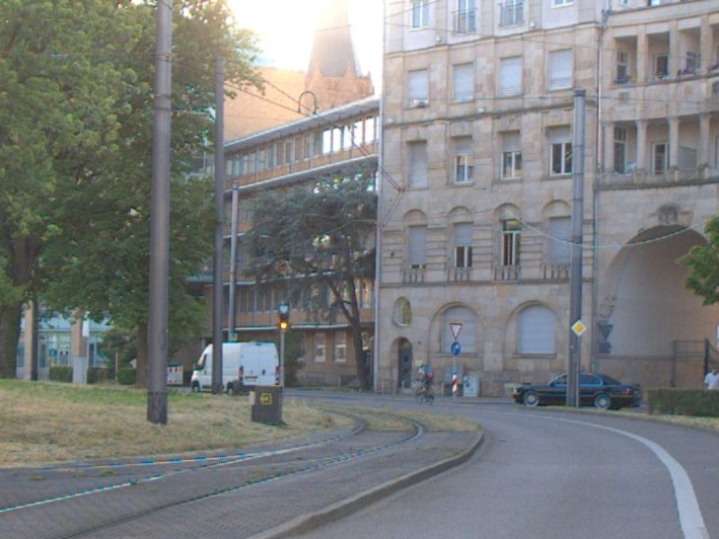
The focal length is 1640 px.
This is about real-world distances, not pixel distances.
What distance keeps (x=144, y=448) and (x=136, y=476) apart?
14.1 ft

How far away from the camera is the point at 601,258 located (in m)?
78.1

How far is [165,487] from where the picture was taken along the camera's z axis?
2099 cm

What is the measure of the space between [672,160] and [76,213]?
3117cm

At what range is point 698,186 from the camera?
75.3m

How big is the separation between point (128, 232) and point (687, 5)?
104 feet

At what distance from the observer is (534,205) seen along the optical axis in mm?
80506

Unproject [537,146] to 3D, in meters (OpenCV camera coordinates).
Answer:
(8.64, -5.69, 80.51)

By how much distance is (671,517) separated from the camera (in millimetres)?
18876

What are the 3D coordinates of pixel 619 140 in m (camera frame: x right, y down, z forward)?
(12.46, -5.91, 79.79)

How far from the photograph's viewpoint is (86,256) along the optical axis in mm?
56874

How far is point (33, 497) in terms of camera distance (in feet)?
61.3

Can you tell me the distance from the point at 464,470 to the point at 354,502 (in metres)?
8.65

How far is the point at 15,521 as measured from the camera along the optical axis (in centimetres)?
1618

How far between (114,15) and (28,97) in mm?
4200

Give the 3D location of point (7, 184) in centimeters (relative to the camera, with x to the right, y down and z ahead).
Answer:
(-793, -181, 3667)

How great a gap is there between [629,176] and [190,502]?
61.8 m

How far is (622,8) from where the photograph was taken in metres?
80.2
